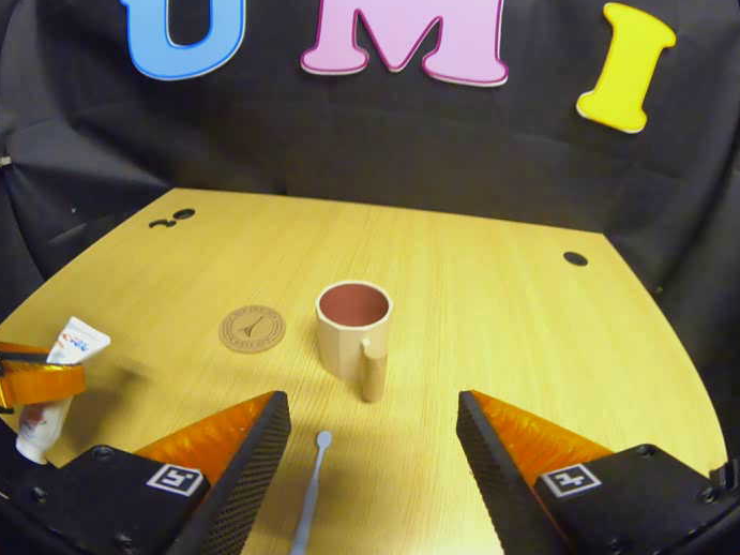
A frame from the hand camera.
Which is closer to the camera if you compare the round cork coaster and the cylindrical handle near (x=374, y=354)?

the cylindrical handle

Can I get the width of the beige cup, in cm?

6.6 cm

Taking depth into account, what's the distance between the round cork coaster near (x=255, y=325) and the beige cup near (x=355, y=305), in cm?

14.8 cm

distance camera the beige cup
Answer in cm.

36.3 cm

